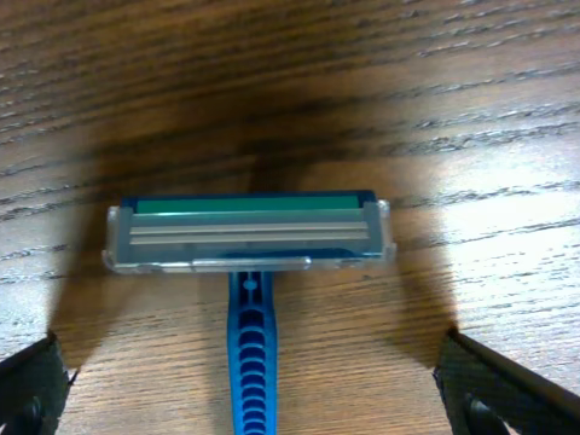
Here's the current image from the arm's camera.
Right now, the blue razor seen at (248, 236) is 4.6 cm from the gripper tips.
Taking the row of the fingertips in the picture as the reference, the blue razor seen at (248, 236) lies above it.
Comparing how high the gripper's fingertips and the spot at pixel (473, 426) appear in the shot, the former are higher.
